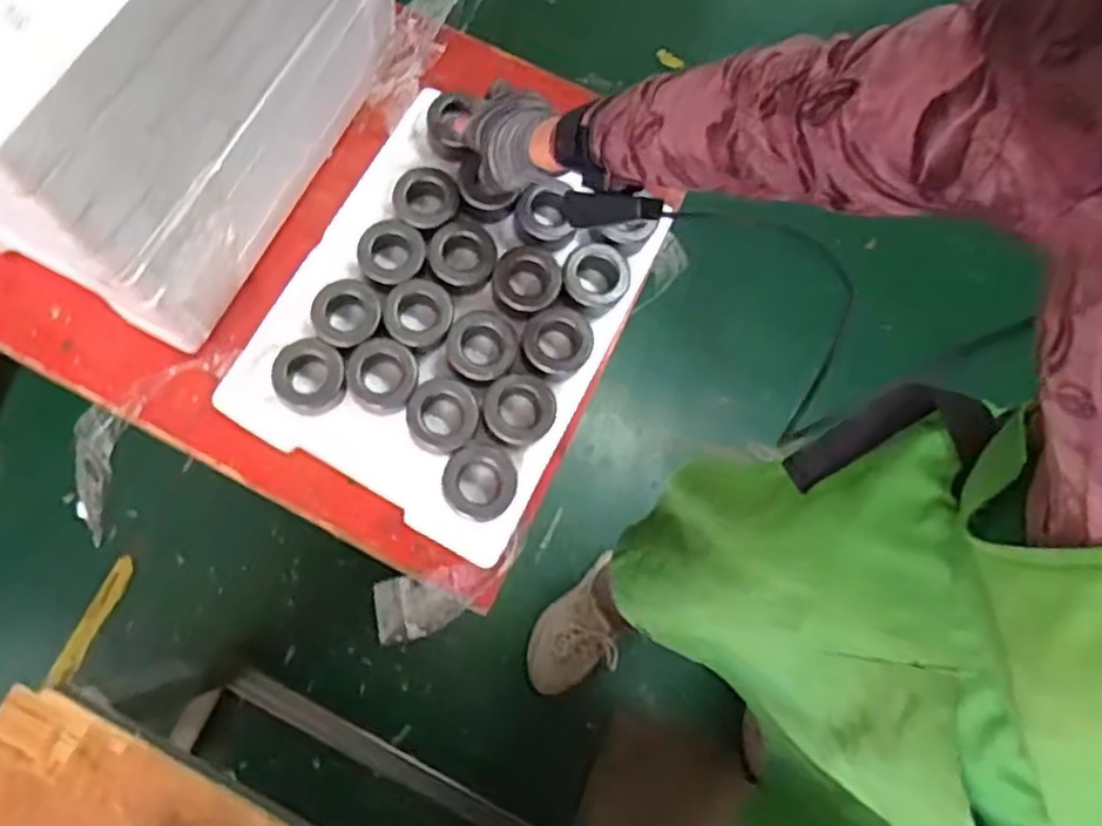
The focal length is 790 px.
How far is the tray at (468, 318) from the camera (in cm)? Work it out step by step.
Opposite edges: (454, 95), (252, 435)
Real size: about 35.9 cm
Size in pixels = sqrt((454 - 252)^2 + (435 - 95)^2) = 395 px
Depth = focal length * real size / size in pixels = 790 * 35.9 / 395 = 71.8 cm
